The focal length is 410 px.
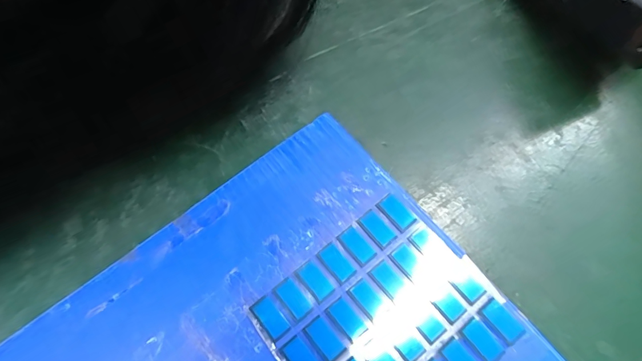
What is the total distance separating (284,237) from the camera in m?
0.143

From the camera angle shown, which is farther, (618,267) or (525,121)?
(525,121)

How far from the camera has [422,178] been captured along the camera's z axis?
0.524 feet

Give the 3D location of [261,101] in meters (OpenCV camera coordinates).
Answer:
(-0.025, -0.033, 0.171)

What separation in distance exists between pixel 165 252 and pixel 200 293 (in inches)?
0.76

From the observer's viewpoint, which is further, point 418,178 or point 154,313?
point 418,178

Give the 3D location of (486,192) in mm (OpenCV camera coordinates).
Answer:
(64, 5, 159)

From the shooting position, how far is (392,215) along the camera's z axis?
146 mm

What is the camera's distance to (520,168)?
16.2 cm

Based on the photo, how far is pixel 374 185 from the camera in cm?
15.1

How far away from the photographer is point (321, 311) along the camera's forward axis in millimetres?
134

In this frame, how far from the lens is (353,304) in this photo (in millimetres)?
134

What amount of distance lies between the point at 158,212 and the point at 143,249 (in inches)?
0.60

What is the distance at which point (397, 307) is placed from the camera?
13.4 centimetres

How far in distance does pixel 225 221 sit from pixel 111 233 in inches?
1.69

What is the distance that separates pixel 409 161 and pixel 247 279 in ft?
0.249

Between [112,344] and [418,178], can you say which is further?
[418,178]

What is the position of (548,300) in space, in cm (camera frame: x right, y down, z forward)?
(8.0, 4.2, 14.4)

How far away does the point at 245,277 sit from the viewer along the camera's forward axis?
0.138 meters

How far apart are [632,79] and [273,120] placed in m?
0.162

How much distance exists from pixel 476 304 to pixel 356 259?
41mm
